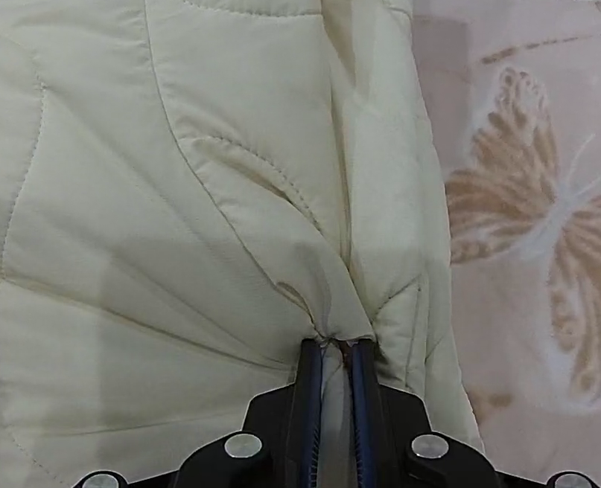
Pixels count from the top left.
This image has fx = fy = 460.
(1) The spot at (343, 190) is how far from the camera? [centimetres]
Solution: ~11.9 centimetres
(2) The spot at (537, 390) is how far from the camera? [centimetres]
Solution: ~12.2 centimetres
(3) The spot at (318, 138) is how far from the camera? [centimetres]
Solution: ~11.7 centimetres
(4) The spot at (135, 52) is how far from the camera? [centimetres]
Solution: ~10.9 centimetres
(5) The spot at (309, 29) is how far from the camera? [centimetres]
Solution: ~11.6 centimetres
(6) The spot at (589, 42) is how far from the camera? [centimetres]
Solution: ~17.4 centimetres
